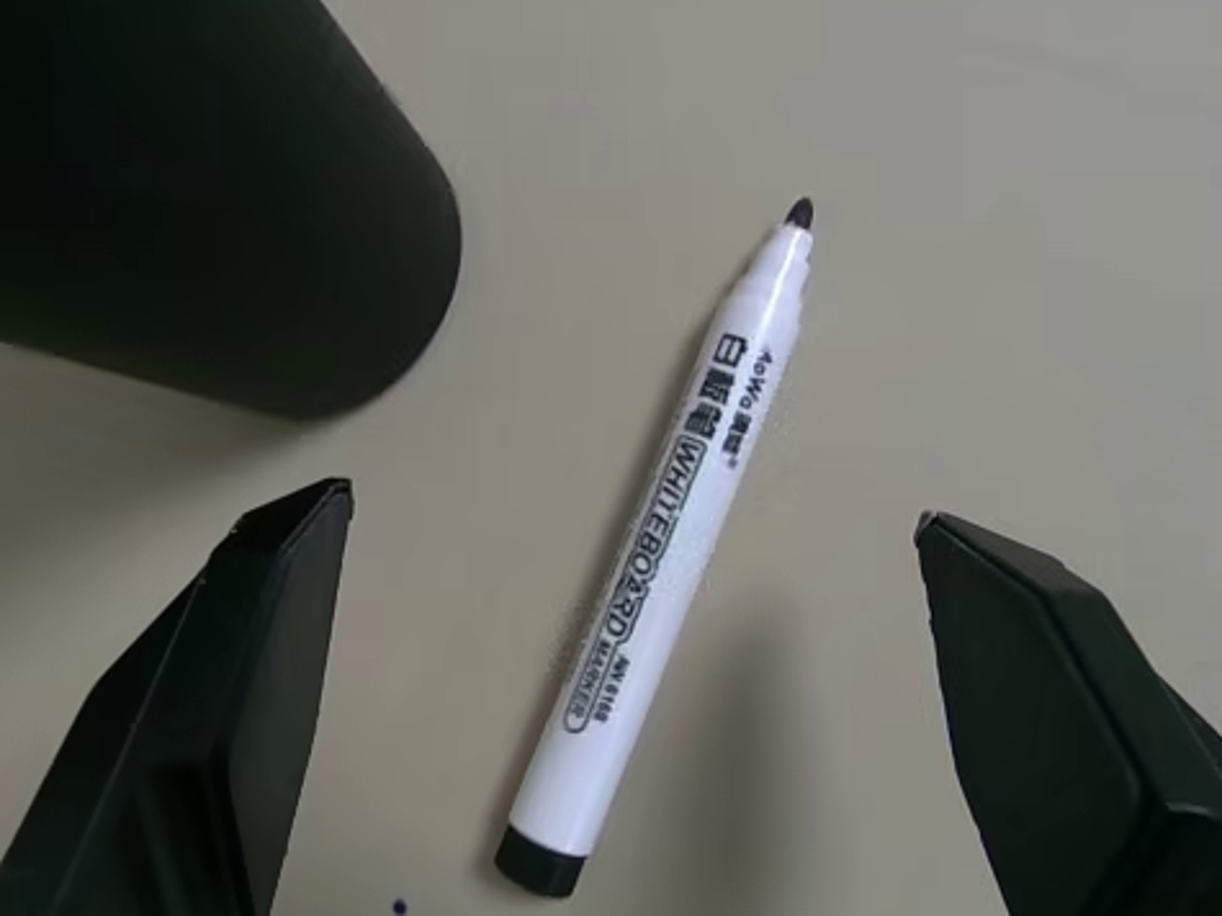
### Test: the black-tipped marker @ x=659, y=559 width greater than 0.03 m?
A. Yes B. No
B

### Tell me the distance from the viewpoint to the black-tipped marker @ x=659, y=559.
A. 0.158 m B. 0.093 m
A

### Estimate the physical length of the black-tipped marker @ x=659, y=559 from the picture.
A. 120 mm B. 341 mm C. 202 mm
A

